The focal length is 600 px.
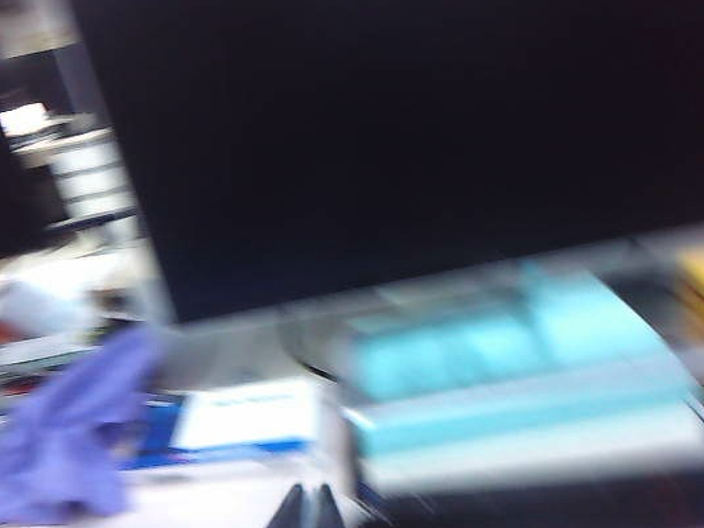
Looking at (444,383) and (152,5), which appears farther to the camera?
(444,383)

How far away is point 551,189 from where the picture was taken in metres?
0.439

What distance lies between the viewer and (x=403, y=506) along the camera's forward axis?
0.445 m

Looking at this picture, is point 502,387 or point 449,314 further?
point 449,314

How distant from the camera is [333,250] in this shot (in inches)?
17.47

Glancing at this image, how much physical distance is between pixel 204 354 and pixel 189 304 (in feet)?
0.847

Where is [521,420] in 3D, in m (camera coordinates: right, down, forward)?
(0.126, 0.116, 0.447)

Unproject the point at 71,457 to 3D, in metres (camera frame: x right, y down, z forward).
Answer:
(-0.277, 0.191, 0.606)

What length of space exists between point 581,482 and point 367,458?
15.7 cm

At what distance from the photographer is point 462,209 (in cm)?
43.9

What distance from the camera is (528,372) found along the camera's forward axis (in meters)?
0.478

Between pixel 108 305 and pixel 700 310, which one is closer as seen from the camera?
pixel 700 310

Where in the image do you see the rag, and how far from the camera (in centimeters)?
(61, 438), 63.2 centimeters

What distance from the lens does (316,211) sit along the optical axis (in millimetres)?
428

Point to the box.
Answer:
[233,423]

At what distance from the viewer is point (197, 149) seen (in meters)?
0.400

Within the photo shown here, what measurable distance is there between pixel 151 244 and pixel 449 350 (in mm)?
267

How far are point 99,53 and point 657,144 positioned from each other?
1.252ft

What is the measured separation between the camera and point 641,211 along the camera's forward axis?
458mm
